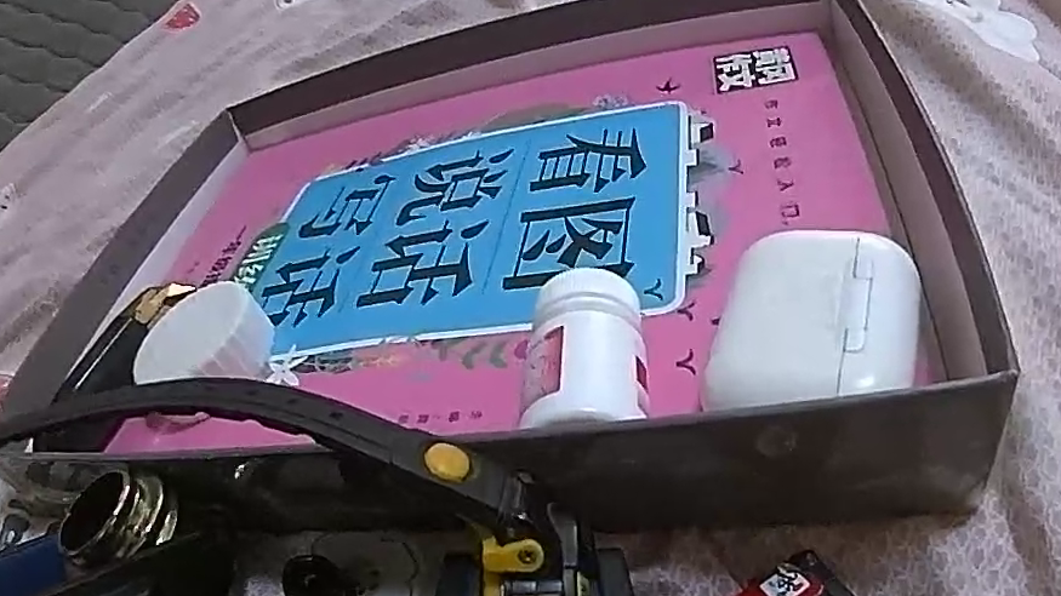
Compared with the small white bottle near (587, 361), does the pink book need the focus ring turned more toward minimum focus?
no

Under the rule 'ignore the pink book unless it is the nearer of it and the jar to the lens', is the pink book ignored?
yes

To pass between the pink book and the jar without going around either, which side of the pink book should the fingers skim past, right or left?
left

